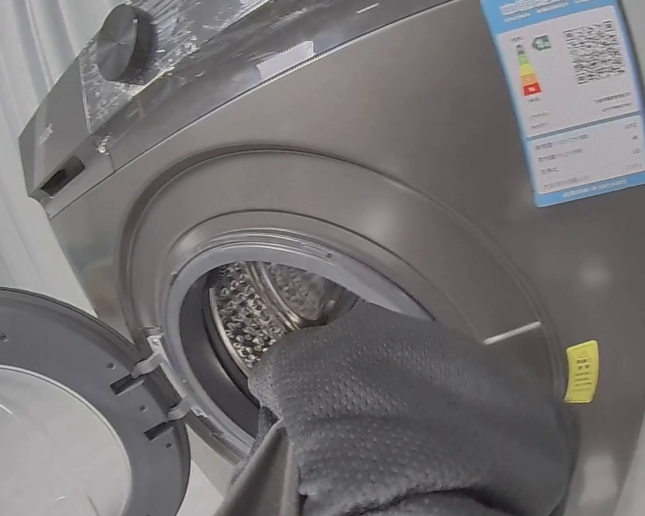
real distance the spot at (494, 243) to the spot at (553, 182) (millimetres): 49
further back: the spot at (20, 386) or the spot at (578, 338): spot at (20, 386)
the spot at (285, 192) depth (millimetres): 243
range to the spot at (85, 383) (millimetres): 355
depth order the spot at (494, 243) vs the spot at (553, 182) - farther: spot at (494, 243)
